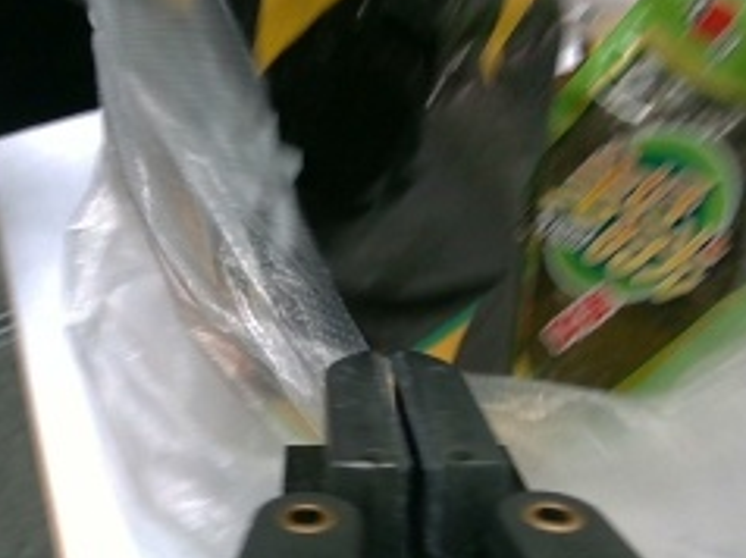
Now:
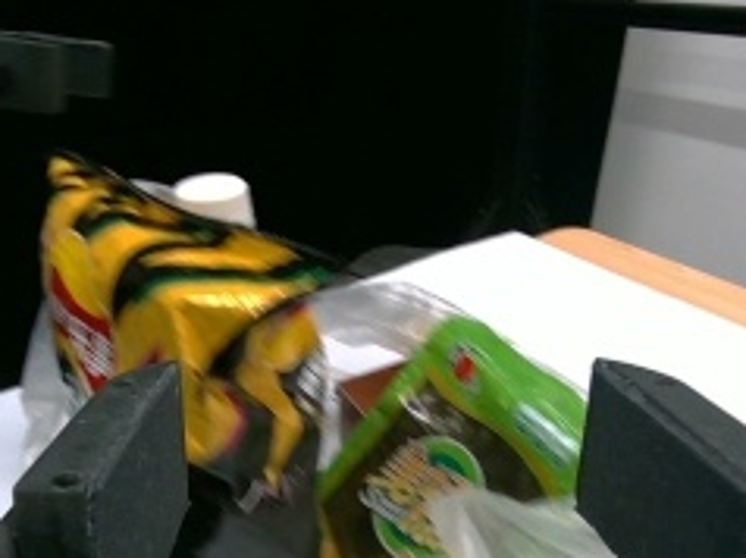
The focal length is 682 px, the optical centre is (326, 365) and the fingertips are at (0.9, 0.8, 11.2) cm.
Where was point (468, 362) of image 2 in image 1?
[720, 3]
